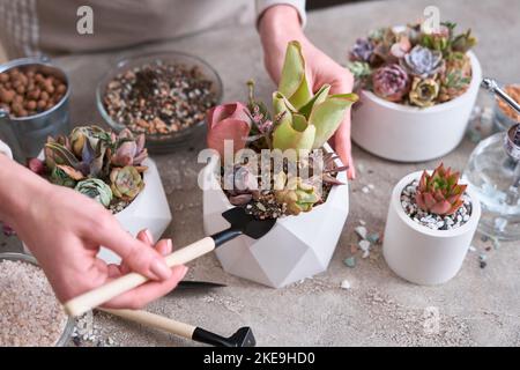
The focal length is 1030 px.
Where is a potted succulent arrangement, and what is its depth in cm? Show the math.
Position in the image: (281, 187)
Endpoints: (272, 285), (288, 44)
Size in pixels = √((288 − 272)² + (285 − 44)²) = 242 px
Actual size ≈ 23.9 cm
Distance = focal length × actual size ÷ size in pixels = 1030 × 23.9 ÷ 242 = 101.7 cm
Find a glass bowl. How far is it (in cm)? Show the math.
Position in the image: (151, 59)
Endpoints: (96, 102), (221, 87)
Size in pixels = √((221 − 96)² + (102 − 87)²) = 126 px
Actual size ≈ 15.2 cm
Distance = focal length × actual size ÷ size in pixels = 1030 × 15.2 ÷ 126 = 124.3 cm
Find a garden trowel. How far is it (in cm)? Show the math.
Position in the image: (173, 260)
Endpoints: (67, 311), (273, 219)
Size in pixels = √((273 − 67)² + (311 − 219)²) = 226 px
Actual size ≈ 20.5 cm
Distance = focal length × actual size ÷ size in pixels = 1030 × 20.5 ÷ 226 = 93.4 cm
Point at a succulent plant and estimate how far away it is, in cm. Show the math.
Position in the image: (305, 106)
Endpoints: (292, 42), (312, 148)
Size in pixels = √((312 − 292)² + (148 − 42)²) = 108 px
Actual size ≈ 10.6 cm
Distance = focal length × actual size ÷ size in pixels = 1030 × 10.6 ÷ 108 = 101.1 cm
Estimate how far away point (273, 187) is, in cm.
100.3
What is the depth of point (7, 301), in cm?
101.5
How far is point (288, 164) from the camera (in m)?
1.013
